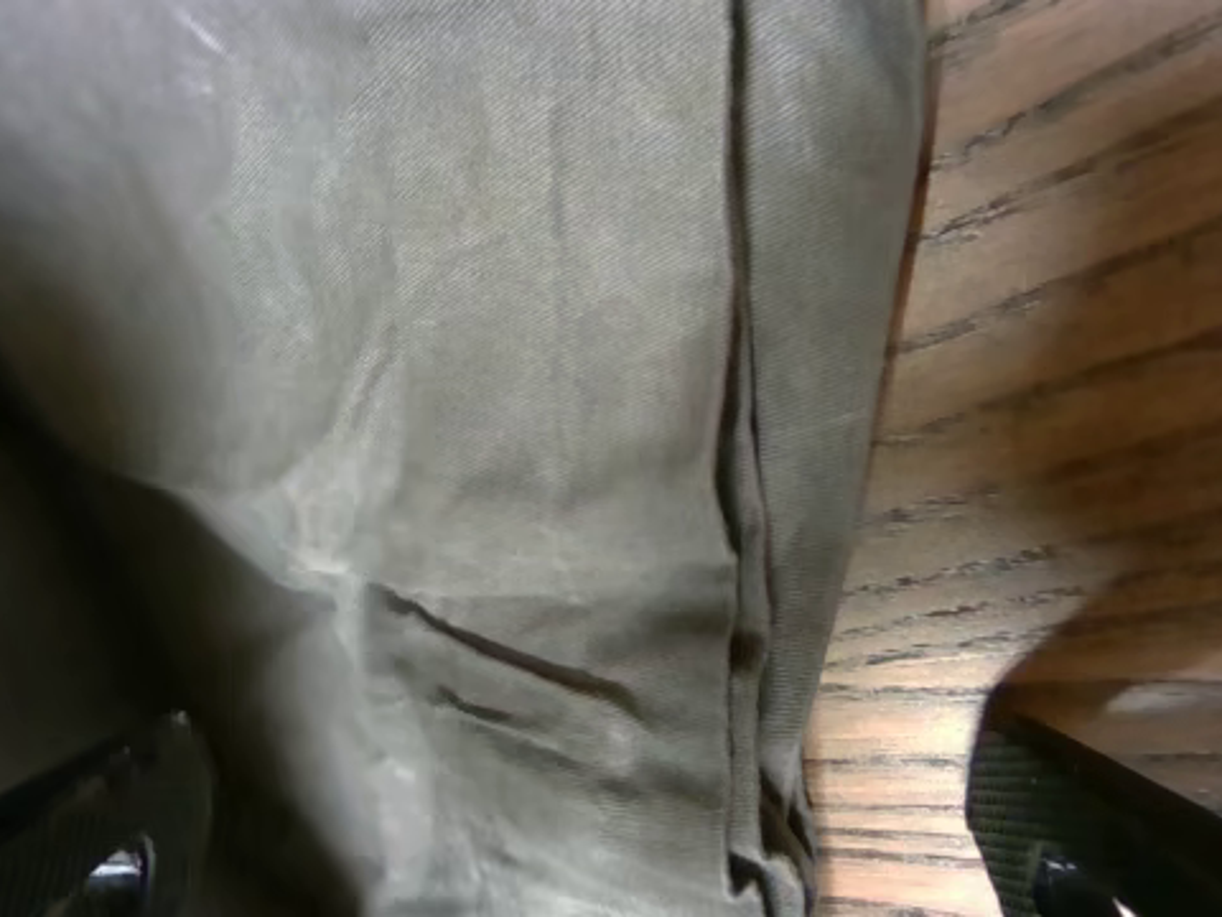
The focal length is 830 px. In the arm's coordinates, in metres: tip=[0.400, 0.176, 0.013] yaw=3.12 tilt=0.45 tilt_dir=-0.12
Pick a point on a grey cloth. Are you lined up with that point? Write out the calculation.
Grey cloth: pixel (408, 276)
Where the gripper would land: (661, 653)
Offset right in the image: about -0.038 m
Offset up in the image: about 0.049 m
Image right, in the arm's axes = (cos(yaw), sin(yaw)) = (cos(3.12), sin(3.12)) = (-1.000, 0.022)
Image up, in the arm's axes = (-sin(yaw), cos(yaw)) = (-0.022, -1.000)
Move = offset right * image right + offset up * image up = -0.038 * (-1.000, 0.022) + 0.049 * (-0.022, -1.000) = (0.037, -0.050) m
New position = tip + move = (0.400, 0.176) + (0.037, -0.050) = (0.437, 0.126) m
Distance to move = sqrt(0.037^2 + (-0.050)^2) = 0.062 m
Lined up (within 0.02 m)? 0.062 >= 0.02, so no
